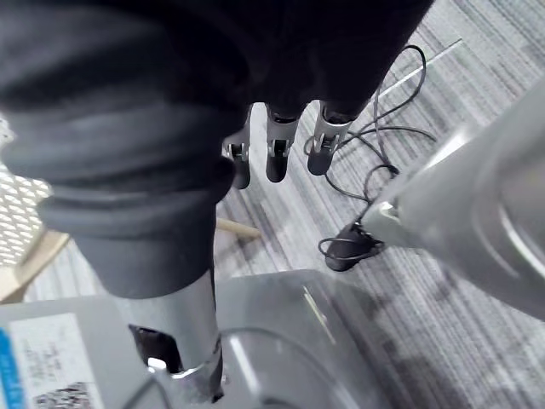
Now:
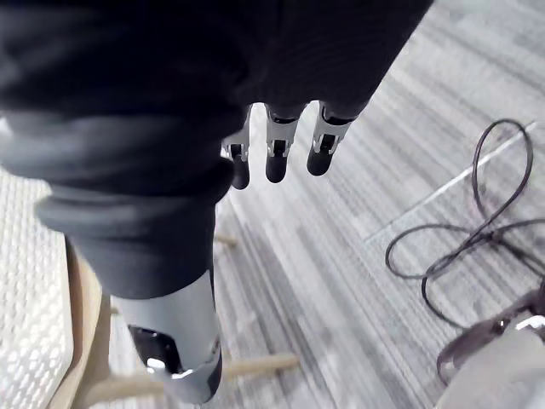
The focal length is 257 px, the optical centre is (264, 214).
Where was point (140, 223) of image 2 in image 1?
on the gripper
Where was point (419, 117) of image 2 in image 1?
hidden
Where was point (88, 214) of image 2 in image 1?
on the gripper
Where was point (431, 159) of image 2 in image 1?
hidden
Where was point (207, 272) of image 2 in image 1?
on the gripper
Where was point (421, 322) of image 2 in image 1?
[359, 194]
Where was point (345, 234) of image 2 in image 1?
[308, 130]
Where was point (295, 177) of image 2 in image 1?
hidden
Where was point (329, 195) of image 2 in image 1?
hidden
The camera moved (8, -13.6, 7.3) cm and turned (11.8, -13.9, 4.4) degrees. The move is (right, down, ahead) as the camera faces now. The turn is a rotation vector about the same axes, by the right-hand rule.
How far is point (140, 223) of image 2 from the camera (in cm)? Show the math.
In image 1: it moves with the camera, so can't triangulate
Estimated depth: about 5.0 cm
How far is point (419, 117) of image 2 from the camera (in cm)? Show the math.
In image 1: hidden, so can't triangulate
Estimated depth: about 50.9 cm
